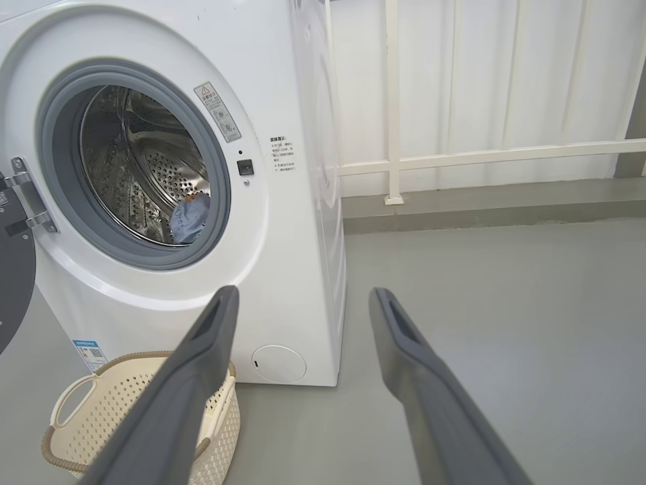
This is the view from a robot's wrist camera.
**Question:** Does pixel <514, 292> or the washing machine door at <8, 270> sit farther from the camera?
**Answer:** pixel <514, 292>

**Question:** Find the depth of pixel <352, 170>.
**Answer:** roughly 44.9 inches

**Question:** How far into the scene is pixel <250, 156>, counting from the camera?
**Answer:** roughly 17.6 inches

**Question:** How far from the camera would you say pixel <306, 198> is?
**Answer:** roughly 17.7 inches

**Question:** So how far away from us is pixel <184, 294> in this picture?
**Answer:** roughly 22.5 inches

